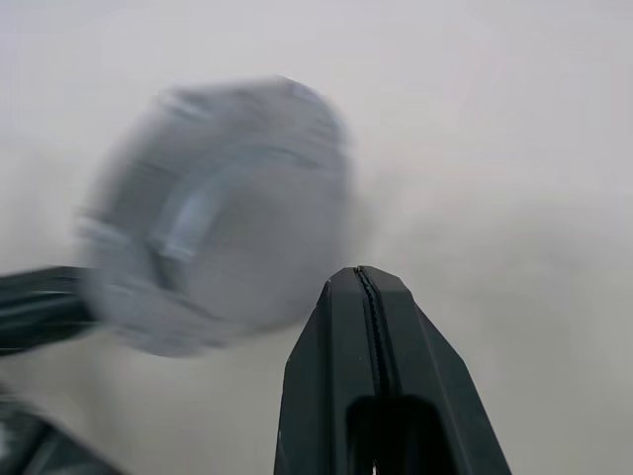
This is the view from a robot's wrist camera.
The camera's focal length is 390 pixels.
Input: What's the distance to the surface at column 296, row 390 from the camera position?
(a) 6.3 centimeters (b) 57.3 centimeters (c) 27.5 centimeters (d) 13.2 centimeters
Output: a
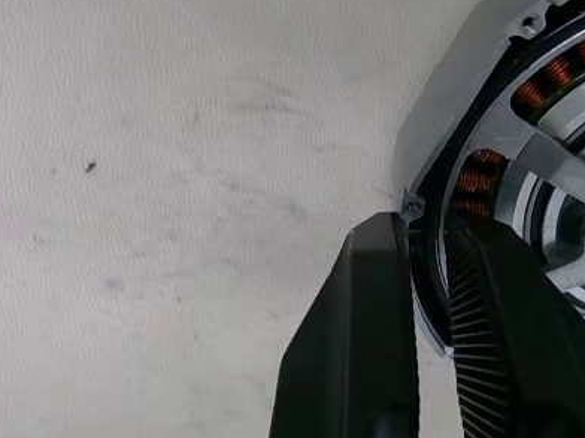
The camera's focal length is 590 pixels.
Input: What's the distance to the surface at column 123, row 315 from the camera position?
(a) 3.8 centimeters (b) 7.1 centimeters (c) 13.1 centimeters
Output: c
